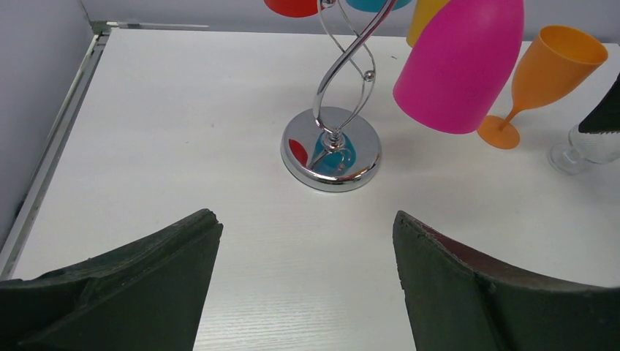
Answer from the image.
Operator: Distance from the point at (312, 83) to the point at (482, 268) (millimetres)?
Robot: 512 millimetres
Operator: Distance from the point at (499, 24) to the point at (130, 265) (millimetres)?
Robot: 253 millimetres
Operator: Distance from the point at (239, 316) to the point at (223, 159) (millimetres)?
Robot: 212 millimetres
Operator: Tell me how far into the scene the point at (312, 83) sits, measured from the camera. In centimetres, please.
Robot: 55.3 centimetres
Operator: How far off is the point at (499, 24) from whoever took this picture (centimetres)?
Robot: 21.4 centimetres
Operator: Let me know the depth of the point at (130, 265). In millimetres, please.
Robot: 82 millimetres
